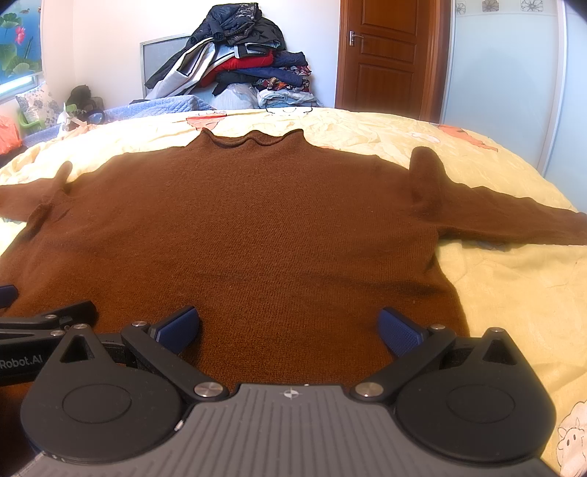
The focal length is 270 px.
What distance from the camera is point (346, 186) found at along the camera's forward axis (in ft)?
0.874

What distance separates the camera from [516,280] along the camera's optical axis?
0.164m

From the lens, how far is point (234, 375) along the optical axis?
11.6cm

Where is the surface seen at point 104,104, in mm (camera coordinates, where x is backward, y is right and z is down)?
(-2034, -1922, -1454)

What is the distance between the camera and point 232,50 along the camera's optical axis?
4.873ft

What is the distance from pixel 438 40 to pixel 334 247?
1507 millimetres

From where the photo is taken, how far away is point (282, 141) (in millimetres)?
367

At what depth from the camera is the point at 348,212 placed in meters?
0.227

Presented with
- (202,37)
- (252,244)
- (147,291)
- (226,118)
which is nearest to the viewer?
(147,291)

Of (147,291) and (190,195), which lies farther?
(190,195)

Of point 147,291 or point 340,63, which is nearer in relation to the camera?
point 147,291

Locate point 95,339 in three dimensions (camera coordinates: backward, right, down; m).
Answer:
(-0.067, -0.062, 0.030)

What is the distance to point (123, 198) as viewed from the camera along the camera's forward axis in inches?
9.80

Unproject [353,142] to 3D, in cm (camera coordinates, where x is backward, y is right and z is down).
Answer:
(-39.1, 9.5, -16.0)

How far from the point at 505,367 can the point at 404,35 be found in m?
2.748

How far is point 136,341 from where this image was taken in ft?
0.240

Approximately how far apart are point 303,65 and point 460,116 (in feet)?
4.438

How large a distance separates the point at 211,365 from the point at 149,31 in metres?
2.832

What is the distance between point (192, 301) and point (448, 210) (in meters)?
0.232

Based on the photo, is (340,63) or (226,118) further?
(340,63)

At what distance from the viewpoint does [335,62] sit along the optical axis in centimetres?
196.2

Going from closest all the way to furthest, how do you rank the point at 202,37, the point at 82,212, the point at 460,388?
the point at 460,388, the point at 82,212, the point at 202,37

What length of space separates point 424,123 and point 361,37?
1963 mm
